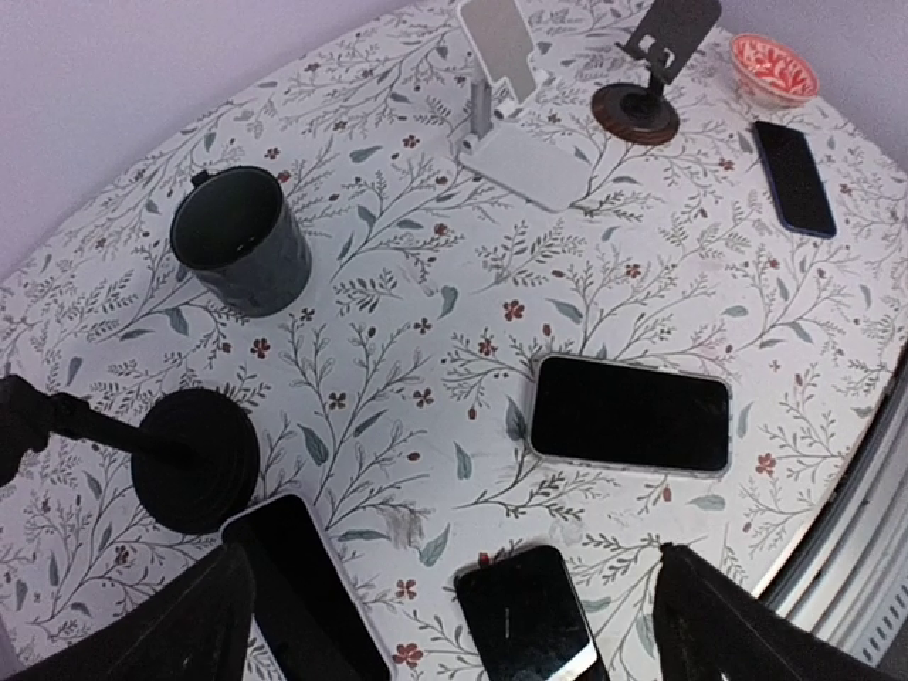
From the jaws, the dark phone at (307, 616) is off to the left as seen in the photo.
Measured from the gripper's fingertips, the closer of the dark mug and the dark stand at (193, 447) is the dark stand.
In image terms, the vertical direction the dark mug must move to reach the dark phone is down.
